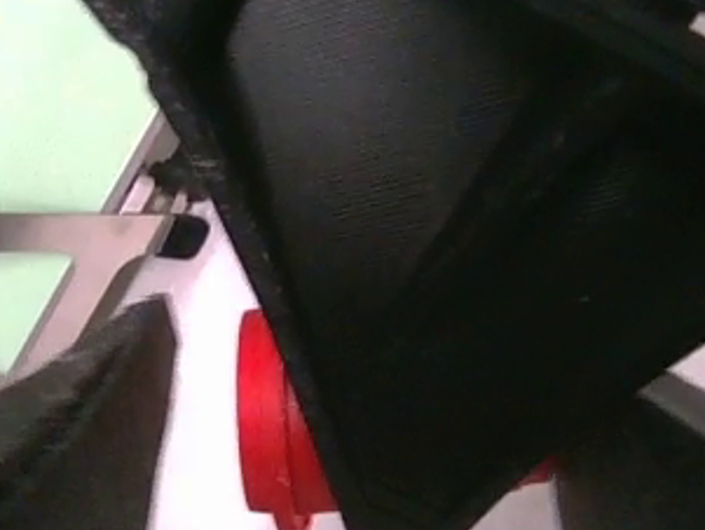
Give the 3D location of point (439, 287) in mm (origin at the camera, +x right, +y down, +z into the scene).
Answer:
(9, 2, 97)

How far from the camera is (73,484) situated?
9.2 cm

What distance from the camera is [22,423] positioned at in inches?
3.57

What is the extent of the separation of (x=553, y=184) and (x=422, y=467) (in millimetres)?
41

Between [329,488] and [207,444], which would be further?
[207,444]

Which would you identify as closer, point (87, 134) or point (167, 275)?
point (87, 134)

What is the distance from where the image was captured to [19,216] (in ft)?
1.334

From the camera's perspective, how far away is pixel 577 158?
0.085 m

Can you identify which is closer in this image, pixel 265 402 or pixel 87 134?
pixel 265 402

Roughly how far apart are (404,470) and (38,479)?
45 mm

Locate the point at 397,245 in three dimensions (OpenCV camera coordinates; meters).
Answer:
(0.005, -0.002, 0.096)

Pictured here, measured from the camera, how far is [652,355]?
0.093 m

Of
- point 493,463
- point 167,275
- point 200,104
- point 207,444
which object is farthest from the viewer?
point 167,275

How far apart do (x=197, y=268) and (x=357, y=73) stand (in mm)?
367

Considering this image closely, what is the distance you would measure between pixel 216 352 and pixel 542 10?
1.161ft

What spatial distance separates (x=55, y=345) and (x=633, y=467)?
1.239ft

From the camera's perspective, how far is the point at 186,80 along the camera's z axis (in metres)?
0.085

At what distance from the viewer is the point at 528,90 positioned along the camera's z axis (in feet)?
0.279

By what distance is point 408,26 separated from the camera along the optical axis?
0.276ft

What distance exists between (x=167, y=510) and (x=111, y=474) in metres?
0.311

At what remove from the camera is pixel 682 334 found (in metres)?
0.090

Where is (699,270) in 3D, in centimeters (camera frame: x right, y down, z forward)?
(3.2, 0.0, 8.7)

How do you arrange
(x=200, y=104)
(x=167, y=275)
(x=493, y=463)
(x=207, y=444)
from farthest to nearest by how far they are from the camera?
1. (x=167, y=275)
2. (x=207, y=444)
3. (x=493, y=463)
4. (x=200, y=104)
